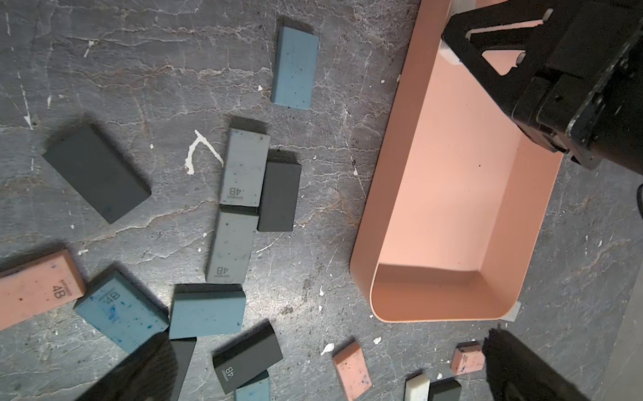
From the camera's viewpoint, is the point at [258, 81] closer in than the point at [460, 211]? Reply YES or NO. YES
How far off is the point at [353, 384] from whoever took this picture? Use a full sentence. Looking through the camera, the point at [353, 384] is about 28.5 cm away.
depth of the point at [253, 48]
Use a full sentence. From where the picture was taken, the point at [253, 48] is about 19.0 cm away.
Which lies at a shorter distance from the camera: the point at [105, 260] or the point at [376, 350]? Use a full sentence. Out of the point at [105, 260] and the point at [376, 350], closest to the camera is the point at [105, 260].
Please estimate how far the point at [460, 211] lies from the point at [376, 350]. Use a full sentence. The direct distance between the point at [460, 211] and the point at [376, 350] works out to 14.4 cm.
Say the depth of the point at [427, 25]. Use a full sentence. As far as I can tell, the point at [427, 25] is 21.3 cm from the camera.
